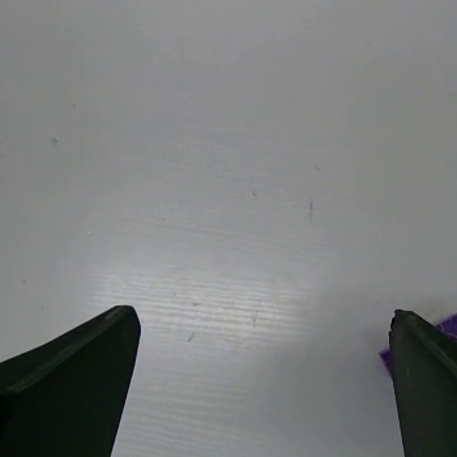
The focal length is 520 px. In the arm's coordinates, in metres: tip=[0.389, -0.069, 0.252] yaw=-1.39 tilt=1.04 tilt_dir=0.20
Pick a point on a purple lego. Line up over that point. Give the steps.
Purple lego: pixel (455, 323)
Spot straight below the gripper: (285, 336)
Error right in the picture ≈ 0.119 m
Error up in the picture ≈ 0.008 m
Picture right, in the arm's axes = (cos(yaw), sin(yaw)) = (cos(-1.39), sin(-1.39)) = (0.180, -0.984)
Picture up, in the arm's axes = (-sin(yaw), cos(yaw)) = (0.984, 0.180)
Move = error right × picture right + error up × picture up = 0.119 × (0.180, -0.984) + 0.008 × (0.984, 0.180) = (0.029, -0.116) m
New position = tip + move = (0.389, -0.069) + (0.029, -0.116) = (0.418, -0.185) m
Length of the move = √(0.029² + (-0.116)²) = 0.120 m
Lined up already (within 0.02 m)? 0.120 ≥ 0.02, so no
